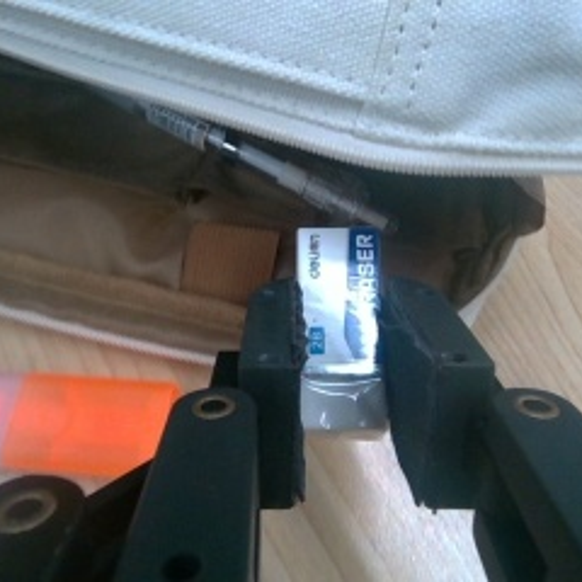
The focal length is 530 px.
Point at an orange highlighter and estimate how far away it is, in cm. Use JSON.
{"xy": [52, 423], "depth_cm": 12.9}
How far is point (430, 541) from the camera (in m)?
0.129
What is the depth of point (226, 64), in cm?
9.2
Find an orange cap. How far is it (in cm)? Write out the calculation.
Location: (86, 420)
Edge pixels: (87, 474), (93, 379)
Size in pixels = sqrt((93 - 87)^2 + (474 - 379)^2) = 95 px
Physical size ≈ 2.3 cm
Depth = focal length * physical size / size in pixels = 530 * 2.3 / 95 = 12.8 cm
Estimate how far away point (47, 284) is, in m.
0.152
